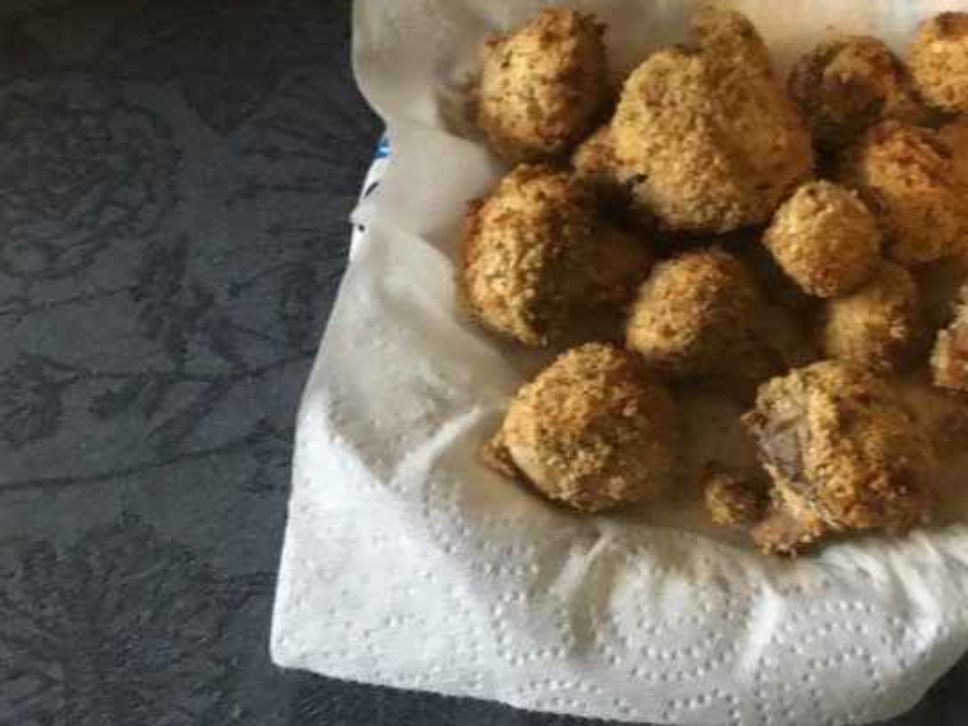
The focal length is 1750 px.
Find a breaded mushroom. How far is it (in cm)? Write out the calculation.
Pixel: (591, 431)
Edges: (486, 445), (678, 426)
Apparent span = sqrt((678 - 486)^2 + (445 - 426)^2) = 193 px
Physical span: about 4.1 cm
Depth = focal length * physical span / apparent span = 1750 * 4.1 / 193 = 37.2 cm
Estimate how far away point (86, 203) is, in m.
0.46
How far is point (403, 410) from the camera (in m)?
0.38
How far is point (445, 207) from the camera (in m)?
0.41
